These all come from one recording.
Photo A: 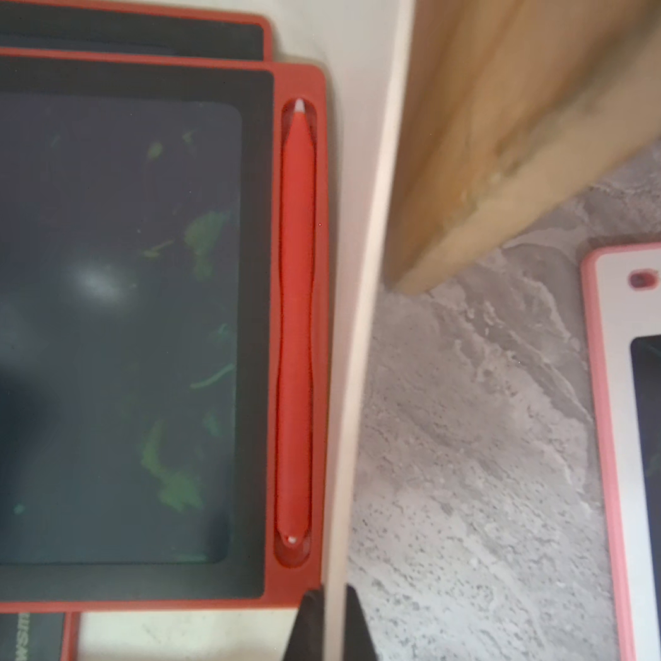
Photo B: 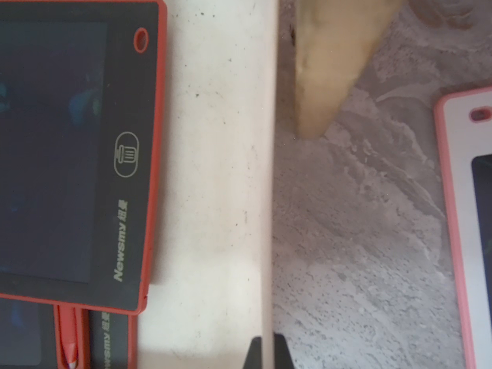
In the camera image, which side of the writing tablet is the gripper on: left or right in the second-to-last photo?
right

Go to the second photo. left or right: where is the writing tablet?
left

